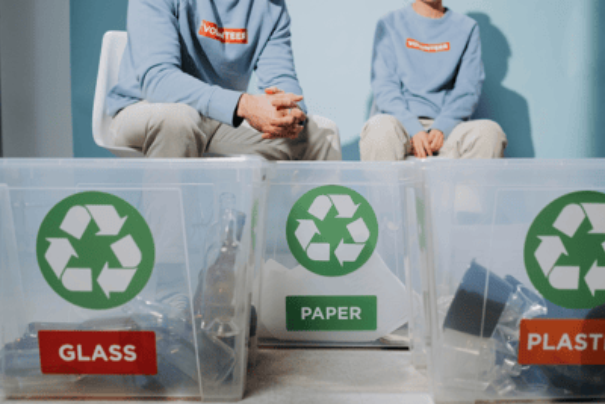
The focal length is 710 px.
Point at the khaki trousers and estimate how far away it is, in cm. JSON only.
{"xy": [210, 135], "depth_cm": 158.6}
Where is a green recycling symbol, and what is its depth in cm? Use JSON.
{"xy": [96, 250], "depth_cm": 100.4}
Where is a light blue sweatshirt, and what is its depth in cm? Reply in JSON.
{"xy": [427, 68], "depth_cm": 214.6}
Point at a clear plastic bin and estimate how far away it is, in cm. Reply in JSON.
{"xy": [339, 254], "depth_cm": 120.0}
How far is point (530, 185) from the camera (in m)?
0.999
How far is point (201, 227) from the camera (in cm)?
101.5
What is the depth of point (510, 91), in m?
2.506
